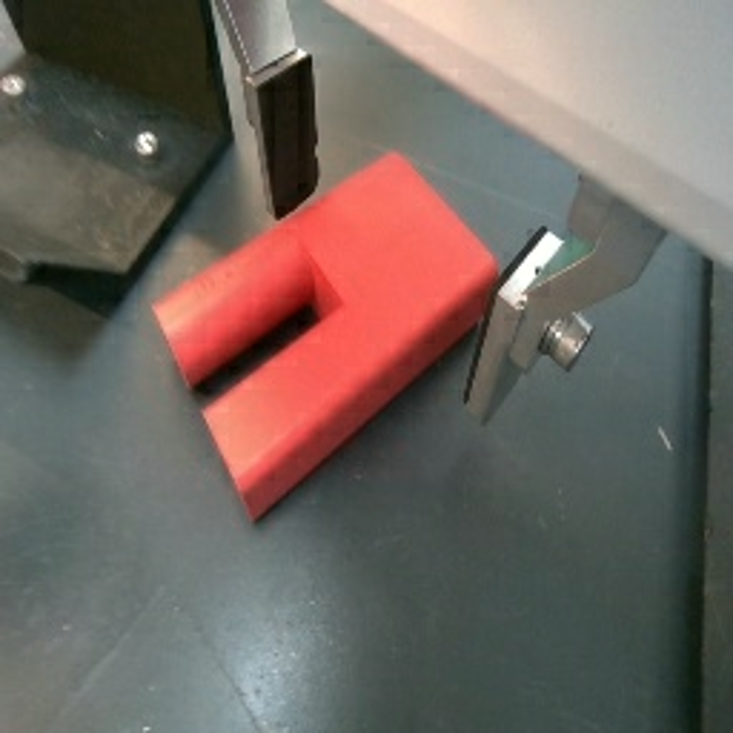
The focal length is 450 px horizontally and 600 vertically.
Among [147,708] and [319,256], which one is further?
[319,256]

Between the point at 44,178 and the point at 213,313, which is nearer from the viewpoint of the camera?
the point at 213,313

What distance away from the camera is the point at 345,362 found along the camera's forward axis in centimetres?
13.4

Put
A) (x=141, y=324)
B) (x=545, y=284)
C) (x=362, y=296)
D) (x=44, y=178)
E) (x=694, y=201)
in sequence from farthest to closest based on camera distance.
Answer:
(x=44, y=178), (x=141, y=324), (x=362, y=296), (x=545, y=284), (x=694, y=201)

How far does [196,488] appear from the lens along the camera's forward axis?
0.14m

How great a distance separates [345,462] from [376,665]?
46 millimetres

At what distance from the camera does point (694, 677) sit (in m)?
0.12

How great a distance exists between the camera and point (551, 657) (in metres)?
0.12

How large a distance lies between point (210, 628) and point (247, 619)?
1.0cm

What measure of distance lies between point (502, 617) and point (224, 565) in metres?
0.08

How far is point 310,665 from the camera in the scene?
0.399 feet

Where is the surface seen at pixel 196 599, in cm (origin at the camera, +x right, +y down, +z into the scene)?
(-4.7, 5.0, 12.8)

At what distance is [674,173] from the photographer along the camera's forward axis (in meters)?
0.06

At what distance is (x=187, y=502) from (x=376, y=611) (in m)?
0.06

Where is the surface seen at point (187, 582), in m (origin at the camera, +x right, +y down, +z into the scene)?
(-0.050, 0.047, 0.130)

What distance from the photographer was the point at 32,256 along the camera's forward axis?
13.4 centimetres

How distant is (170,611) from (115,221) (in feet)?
0.39

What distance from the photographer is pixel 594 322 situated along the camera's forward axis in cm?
17.2

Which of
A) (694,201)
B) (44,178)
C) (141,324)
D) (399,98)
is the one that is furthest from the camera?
(399,98)

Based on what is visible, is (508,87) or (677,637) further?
(677,637)

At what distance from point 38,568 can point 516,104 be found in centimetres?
15.3

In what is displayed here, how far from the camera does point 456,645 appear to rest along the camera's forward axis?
124mm

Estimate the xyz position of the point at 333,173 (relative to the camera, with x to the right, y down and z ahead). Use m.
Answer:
(-0.011, -0.066, 0.203)
